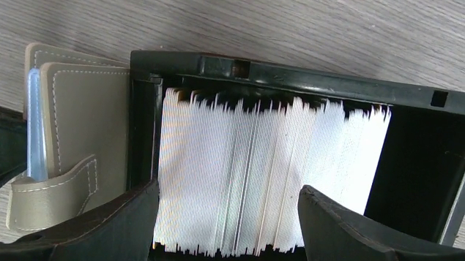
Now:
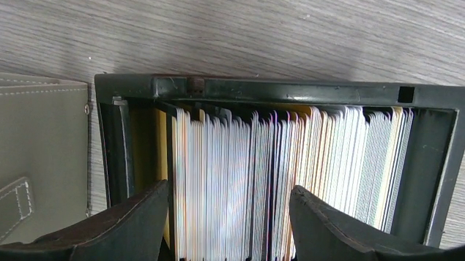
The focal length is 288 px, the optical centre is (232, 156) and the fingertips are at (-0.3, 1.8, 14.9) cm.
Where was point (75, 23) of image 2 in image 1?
[151, 11]
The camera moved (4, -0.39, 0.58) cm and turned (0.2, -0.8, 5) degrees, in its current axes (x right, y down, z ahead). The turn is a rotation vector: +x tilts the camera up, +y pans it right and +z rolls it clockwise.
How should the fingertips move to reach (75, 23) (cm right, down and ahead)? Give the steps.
Match in image 1: (151, 11)
Lens distortion: small
Without the rotation = (151, 11) rotated by (-0.2, 0.8, -5) degrees = (143, 20)
Disparity in x = 143 - 75 = 68 px
Pixels from centre = 143 - 232 = -89 px
Depth = (focal length * move right - pixels from centre * move ahead) / disparity = (288 * 4 - (-89) * 0.58) / 68 = (1152 - (-51.62)) / 68 = 1203.62 / 68 = 17.7 cm
Right of the camera ~ -9.8 cm
Down from the camera ~ -8.3 cm
Offset = (right, down, depth) - fingertips = (-9.8, -8.3, 17.7) - (-0.3, 1.8, 14.9) = (-9.5, -10.1, 2.8) cm
If I closed now, would that point be between the fingertips? no
